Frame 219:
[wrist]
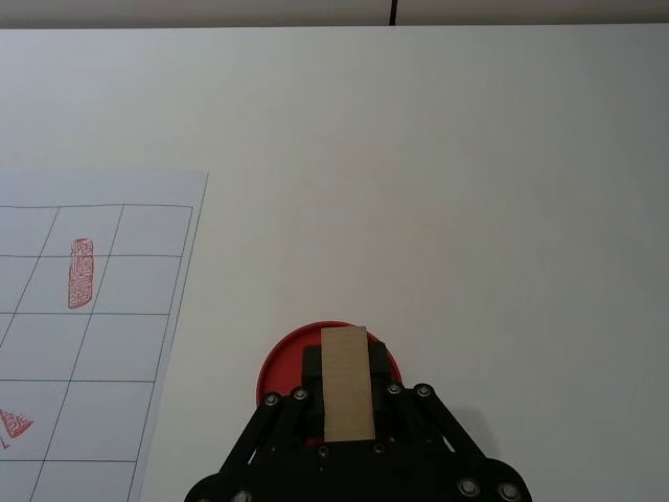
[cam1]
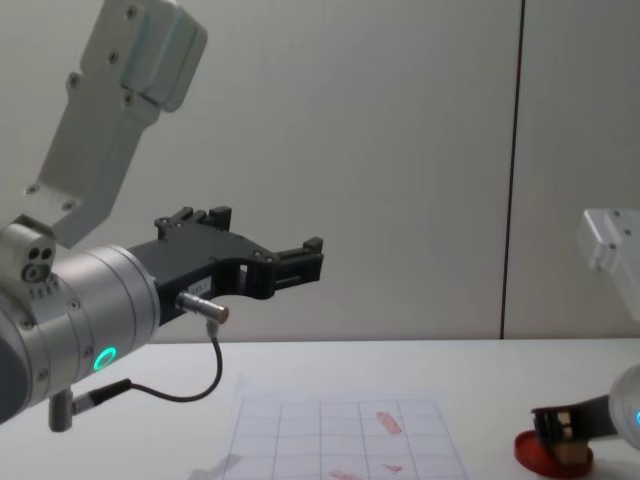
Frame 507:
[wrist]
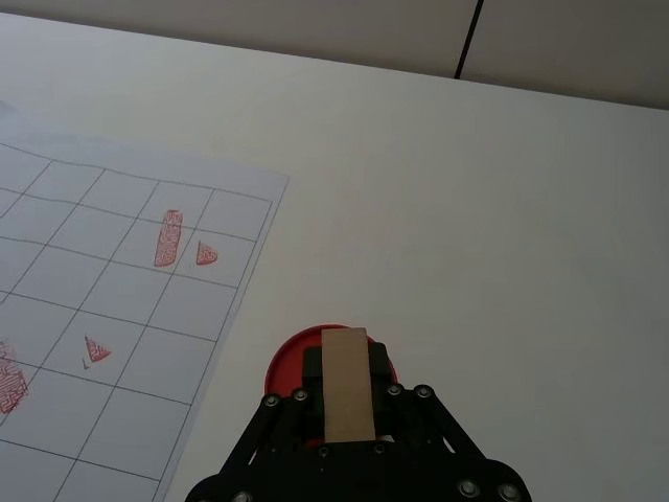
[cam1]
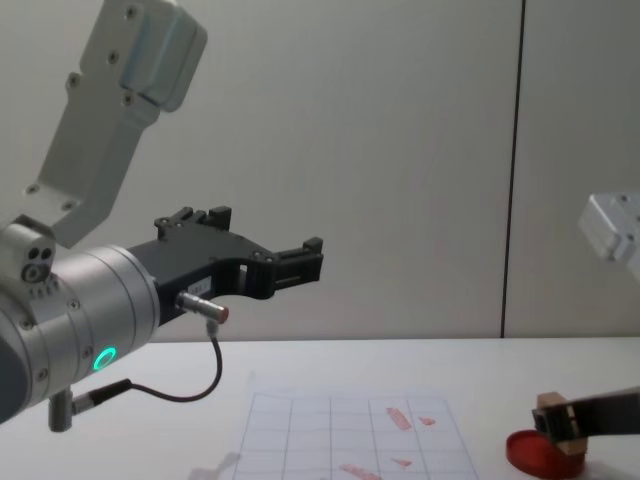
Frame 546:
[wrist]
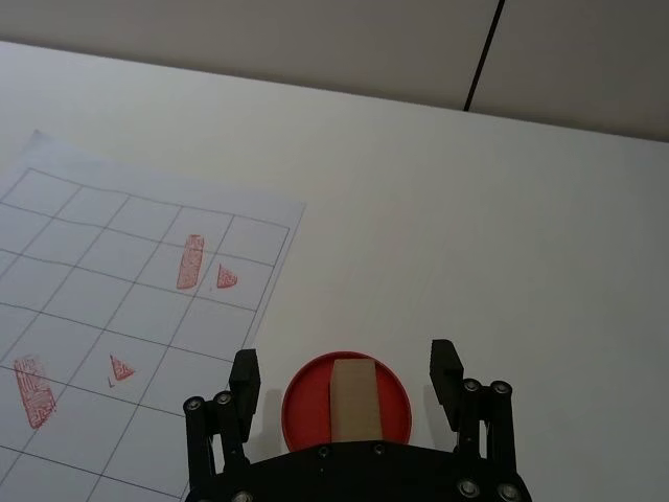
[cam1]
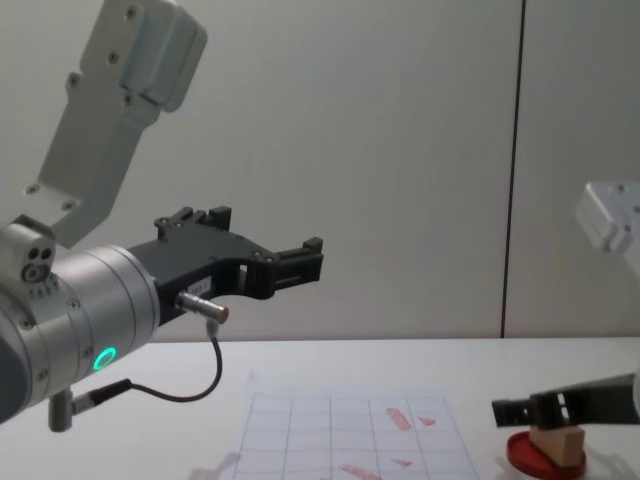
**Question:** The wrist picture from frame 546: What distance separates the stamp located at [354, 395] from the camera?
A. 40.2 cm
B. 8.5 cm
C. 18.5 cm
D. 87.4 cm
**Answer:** C

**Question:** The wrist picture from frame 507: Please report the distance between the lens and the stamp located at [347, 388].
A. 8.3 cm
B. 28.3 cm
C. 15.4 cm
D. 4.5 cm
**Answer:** C

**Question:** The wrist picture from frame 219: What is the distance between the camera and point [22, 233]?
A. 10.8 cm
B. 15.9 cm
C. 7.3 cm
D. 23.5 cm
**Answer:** D

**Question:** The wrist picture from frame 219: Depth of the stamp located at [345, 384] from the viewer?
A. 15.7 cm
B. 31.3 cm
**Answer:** A

